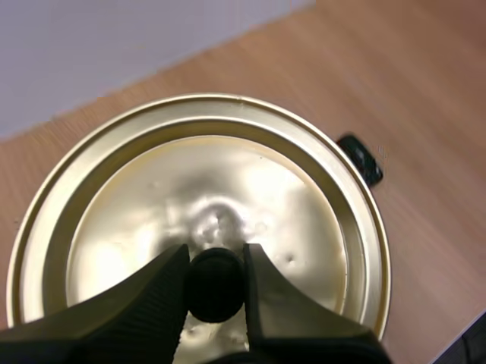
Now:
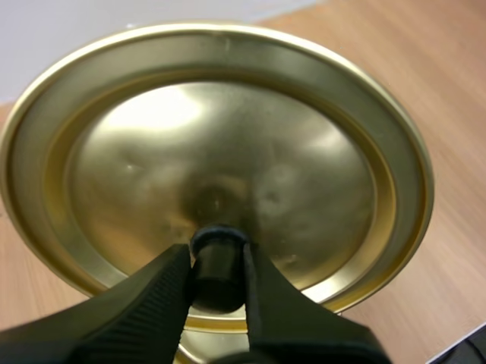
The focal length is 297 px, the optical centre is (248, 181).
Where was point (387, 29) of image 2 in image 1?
[350, 39]
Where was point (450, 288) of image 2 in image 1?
[430, 299]
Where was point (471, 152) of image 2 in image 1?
[438, 162]
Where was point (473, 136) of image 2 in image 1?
[439, 145]
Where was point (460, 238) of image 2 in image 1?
[435, 249]
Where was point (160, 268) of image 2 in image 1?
on the gripper
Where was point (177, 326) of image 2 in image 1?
on the gripper
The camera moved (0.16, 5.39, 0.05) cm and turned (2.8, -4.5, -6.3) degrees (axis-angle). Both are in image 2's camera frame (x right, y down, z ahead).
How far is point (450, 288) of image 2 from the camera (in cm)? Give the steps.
Match in image 1: (430, 299)
Lens distortion: small
Without the rotation = (430, 299) rotated by (-2.8, 4.5, 6.3) degrees = (452, 345)
Shift in y = 345 − 288 = 57 px
Pixels from centre = 345 − 181 = 164 px
Depth = (focal length × move down − pixels from centre × move ahead) ÷ shift = (297 × 5.39 − 164 × 0.05) ÷ 57 = (1600.83 − 8.2) ÷ 57 = 1592.63 ÷ 57 = 27.9 cm
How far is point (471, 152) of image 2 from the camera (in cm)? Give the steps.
Match in image 1: (438, 162)
Lens distortion: small
Without the rotation = (438, 162) rotated by (-2.8, 4.5, 6.3) degrees = (473, 199)
Shift in y = 199 − 152 = 47 px
Pixels from centre = 199 − 181 = 18 px
Depth = (focal length × move down − pixels from centre × move ahead) ÷ shift = (297 × 5.39 − 18 × 0.05) ÷ 47 = (1600.83 − 0.9) ÷ 47 = 1599.93 ÷ 47 = 34.0 cm
